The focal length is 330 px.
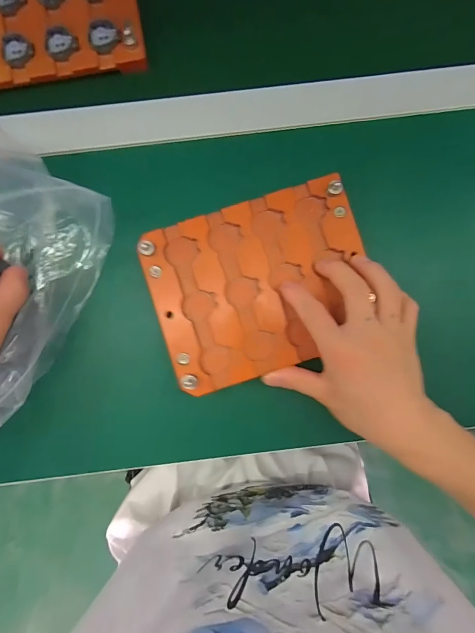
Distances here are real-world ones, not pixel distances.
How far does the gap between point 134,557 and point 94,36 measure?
465mm

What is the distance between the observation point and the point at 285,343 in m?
0.294

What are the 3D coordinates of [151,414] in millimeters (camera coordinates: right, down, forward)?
(-83, 95, 323)

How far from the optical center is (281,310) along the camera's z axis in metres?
0.295

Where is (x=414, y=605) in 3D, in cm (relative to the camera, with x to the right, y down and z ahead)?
(11.8, 19.3, 22.3)

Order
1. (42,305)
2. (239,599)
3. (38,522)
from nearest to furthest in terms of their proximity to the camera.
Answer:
(239,599)
(42,305)
(38,522)

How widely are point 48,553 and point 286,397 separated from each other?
3.570 feet

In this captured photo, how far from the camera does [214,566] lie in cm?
27.4

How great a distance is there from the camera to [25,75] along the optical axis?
12.11 inches

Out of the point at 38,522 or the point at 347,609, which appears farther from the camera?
the point at 38,522

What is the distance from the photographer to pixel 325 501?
1.046 feet

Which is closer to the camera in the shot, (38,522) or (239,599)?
(239,599)

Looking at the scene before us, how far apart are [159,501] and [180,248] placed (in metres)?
0.283

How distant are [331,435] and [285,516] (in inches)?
3.93

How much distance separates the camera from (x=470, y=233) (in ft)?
1.601

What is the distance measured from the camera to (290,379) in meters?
0.289

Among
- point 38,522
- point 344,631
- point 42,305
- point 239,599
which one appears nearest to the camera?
point 344,631

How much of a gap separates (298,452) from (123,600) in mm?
231

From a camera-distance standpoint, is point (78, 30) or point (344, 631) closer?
point (344, 631)

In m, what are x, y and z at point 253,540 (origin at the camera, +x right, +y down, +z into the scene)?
(0.014, 0.200, 0.298)

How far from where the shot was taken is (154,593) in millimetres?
250

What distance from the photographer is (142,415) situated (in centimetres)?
32.3
